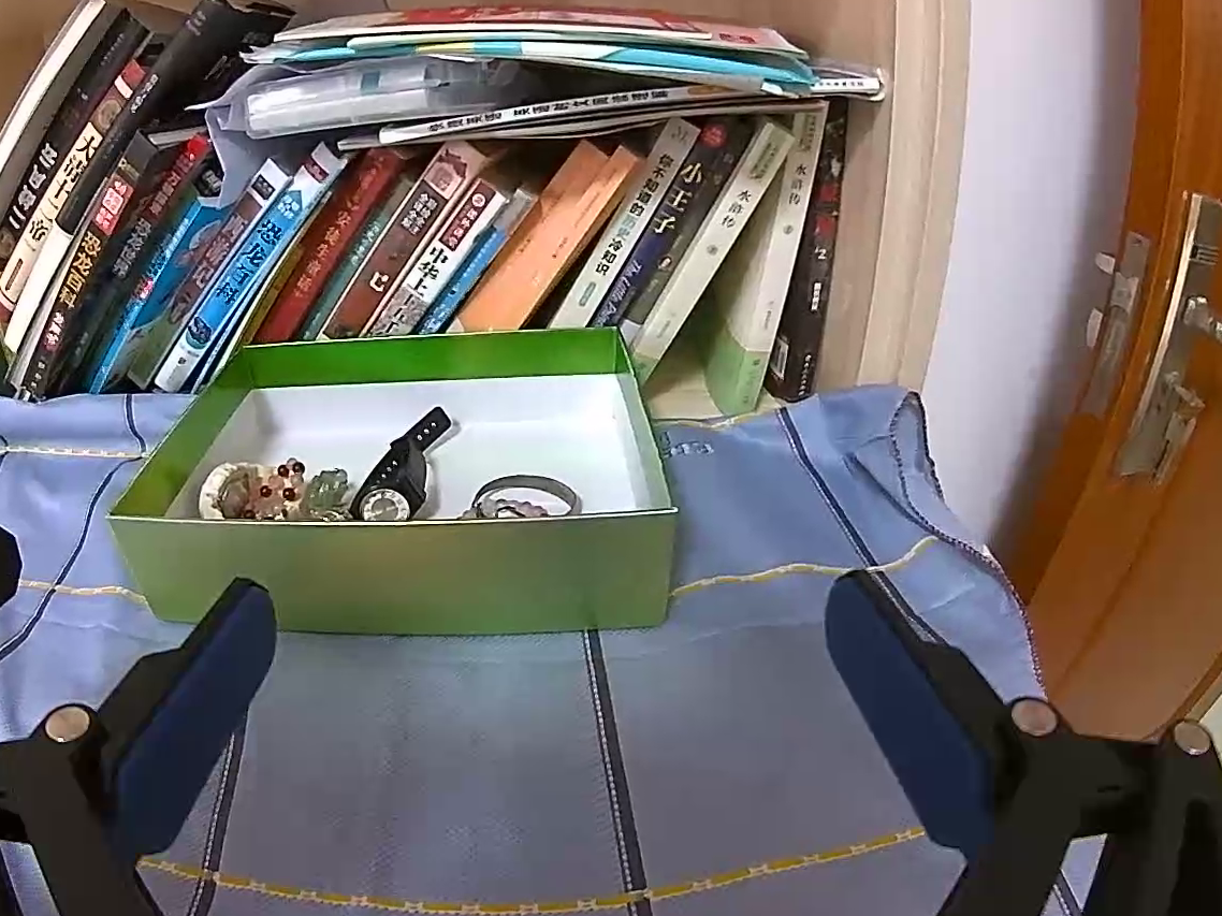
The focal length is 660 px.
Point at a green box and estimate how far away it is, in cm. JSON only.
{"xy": [550, 403], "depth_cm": 47.6}
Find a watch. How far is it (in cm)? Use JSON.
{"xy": [394, 490], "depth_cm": 38.3}
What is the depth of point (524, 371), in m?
0.47
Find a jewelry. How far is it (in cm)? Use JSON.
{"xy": [567, 495], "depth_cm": 40.1}
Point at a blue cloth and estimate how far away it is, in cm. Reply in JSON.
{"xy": [573, 771], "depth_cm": 24.1}
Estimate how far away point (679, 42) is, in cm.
30.9
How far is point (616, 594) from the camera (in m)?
0.30
